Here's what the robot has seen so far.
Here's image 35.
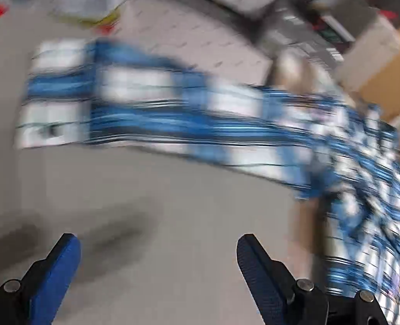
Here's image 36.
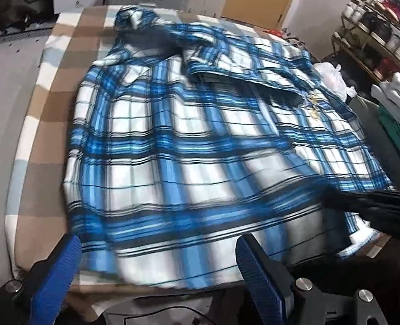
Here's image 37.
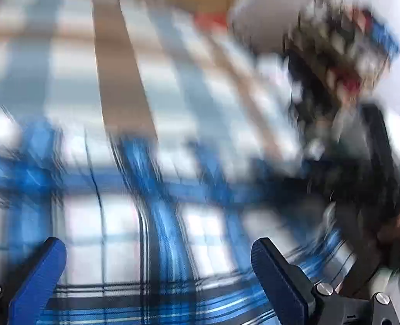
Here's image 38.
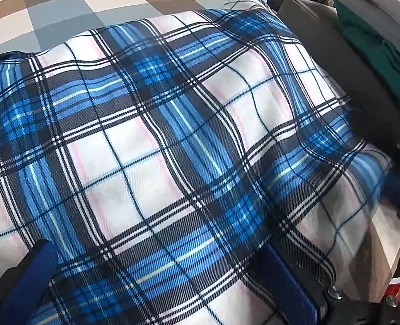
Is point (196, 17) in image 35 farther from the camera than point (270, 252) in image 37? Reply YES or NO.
YES

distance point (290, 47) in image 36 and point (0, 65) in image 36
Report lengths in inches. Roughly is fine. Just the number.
47

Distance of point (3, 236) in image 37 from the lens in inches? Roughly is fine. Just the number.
4

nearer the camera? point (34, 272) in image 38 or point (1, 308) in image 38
point (1, 308) in image 38

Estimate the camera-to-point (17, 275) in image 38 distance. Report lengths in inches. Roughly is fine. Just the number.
2

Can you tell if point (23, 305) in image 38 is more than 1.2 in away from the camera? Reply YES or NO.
YES

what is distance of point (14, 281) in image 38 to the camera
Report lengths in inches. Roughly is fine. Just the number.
2

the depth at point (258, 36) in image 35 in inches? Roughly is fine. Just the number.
45

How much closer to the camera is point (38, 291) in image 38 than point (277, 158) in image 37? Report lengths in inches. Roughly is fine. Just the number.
11

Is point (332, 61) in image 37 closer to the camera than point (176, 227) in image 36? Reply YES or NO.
NO

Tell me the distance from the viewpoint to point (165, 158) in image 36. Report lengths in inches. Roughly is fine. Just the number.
8

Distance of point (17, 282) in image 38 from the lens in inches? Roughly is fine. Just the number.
2

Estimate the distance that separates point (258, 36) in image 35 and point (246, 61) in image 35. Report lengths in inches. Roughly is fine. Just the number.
7

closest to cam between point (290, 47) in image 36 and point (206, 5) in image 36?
point (290, 47) in image 36

